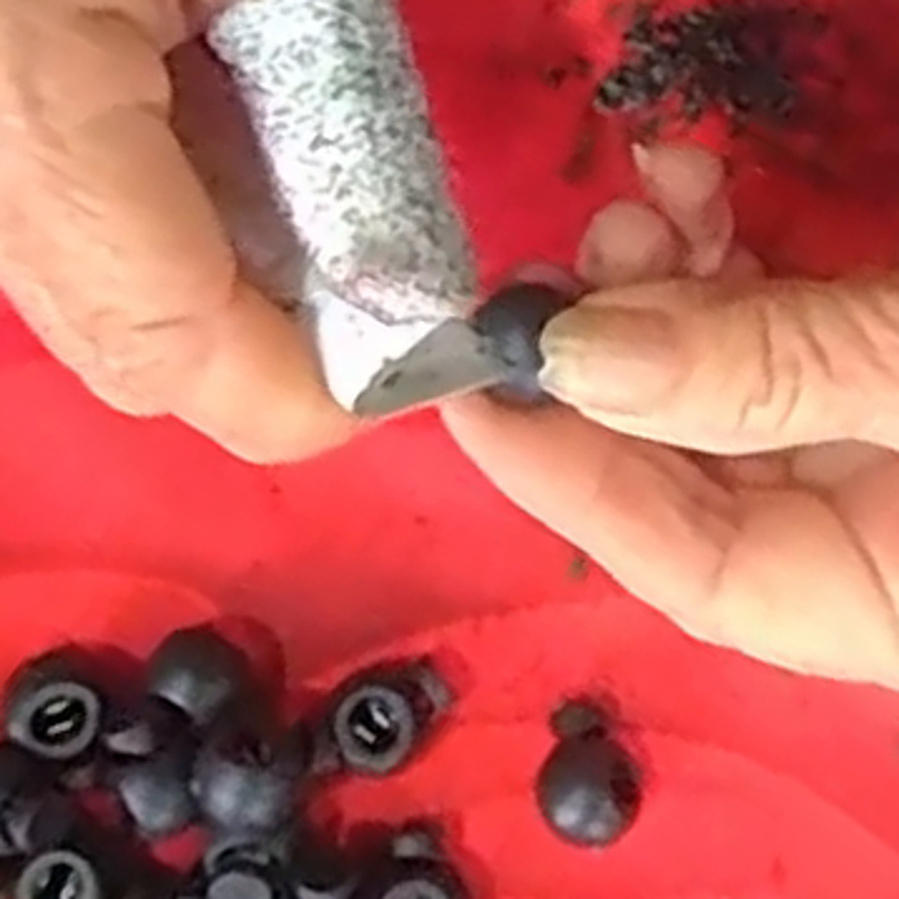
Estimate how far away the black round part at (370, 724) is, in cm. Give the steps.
Endpoints: (316, 774), (430, 660)
Real size ≈ 2.4 cm
Size in pixels = √((430 - 316)² + (774 - 660)²) = 161 px
Focal length ≈ 1610 px
Depth = focal length × real size / size in pixels = 1610 × 2.4 / 161 = 24.0 cm
